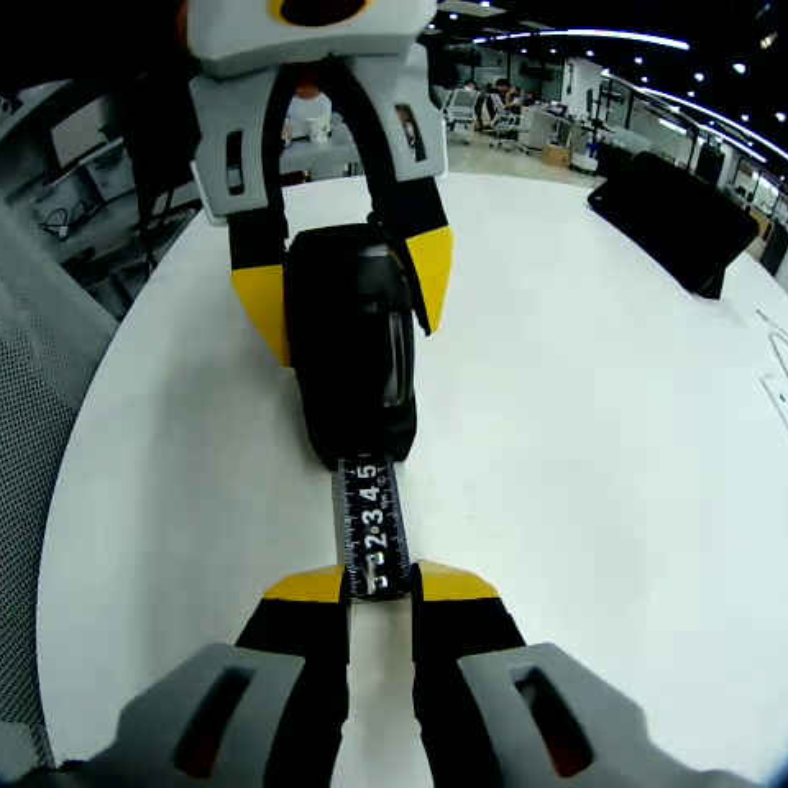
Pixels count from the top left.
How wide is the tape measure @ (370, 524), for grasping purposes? 0.9 in
